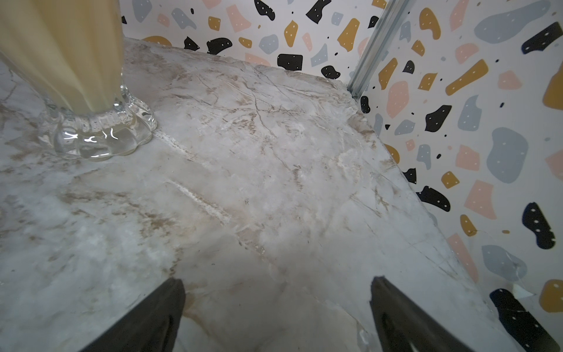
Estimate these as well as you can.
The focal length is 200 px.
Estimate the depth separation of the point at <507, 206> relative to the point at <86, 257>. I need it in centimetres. 9.8 centimeters.
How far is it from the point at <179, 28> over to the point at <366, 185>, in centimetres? 40.5 centimeters.
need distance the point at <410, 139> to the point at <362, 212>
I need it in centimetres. 21.6 centimeters.
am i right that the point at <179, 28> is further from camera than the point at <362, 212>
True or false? True.
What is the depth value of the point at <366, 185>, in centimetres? 25.3 centimeters.
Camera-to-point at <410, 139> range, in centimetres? 35.4 centimeters.
